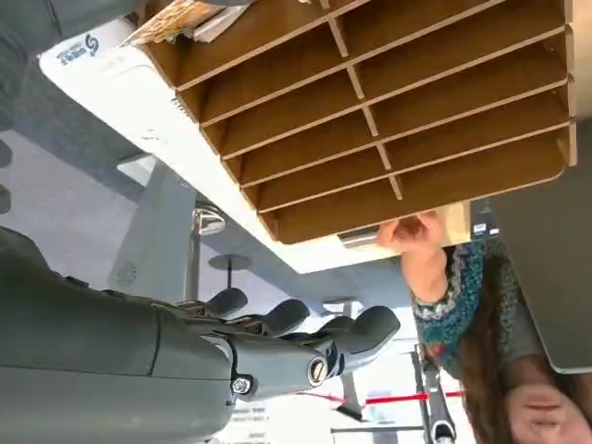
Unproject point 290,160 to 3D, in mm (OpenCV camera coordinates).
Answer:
(-4, -40, 264)

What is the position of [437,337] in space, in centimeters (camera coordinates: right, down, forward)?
(29.4, 24.0, 84.4)

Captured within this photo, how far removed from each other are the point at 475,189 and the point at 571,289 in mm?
119

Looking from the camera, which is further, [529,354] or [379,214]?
[529,354]

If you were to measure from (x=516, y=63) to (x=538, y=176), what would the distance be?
0.067m

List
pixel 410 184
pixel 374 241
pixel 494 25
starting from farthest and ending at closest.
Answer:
pixel 374 241 > pixel 410 184 > pixel 494 25

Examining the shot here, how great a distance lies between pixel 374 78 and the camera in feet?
0.749

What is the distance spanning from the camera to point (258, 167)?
0.898ft

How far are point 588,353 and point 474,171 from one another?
0.455ft

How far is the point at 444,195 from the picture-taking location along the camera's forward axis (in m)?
0.262

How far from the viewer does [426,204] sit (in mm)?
264

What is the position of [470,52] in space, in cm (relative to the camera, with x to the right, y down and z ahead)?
(8.9, -8.7, 20.8)

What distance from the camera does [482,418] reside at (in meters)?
0.716

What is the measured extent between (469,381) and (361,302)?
10.821 feet

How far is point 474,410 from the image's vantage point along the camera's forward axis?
73.4cm

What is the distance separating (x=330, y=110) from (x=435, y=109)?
0.059 m

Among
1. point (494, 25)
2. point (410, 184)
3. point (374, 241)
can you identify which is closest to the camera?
point (494, 25)

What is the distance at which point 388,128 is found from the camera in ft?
0.784

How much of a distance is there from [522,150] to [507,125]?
28 mm

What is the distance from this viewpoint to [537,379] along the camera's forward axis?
713 mm

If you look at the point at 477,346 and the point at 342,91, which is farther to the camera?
the point at 477,346

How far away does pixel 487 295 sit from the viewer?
81.9cm

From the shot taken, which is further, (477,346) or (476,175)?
(477,346)
